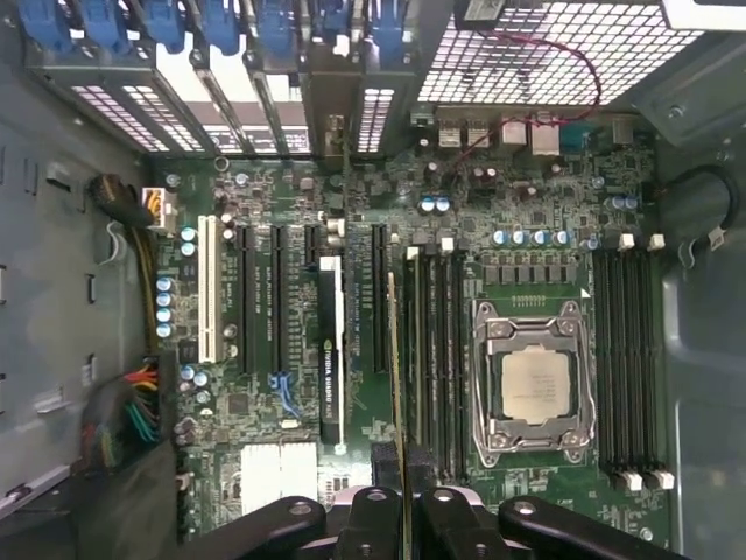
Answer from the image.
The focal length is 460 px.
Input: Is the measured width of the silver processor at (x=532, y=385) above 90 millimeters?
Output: no
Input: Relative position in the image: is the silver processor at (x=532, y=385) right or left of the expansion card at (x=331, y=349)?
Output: right
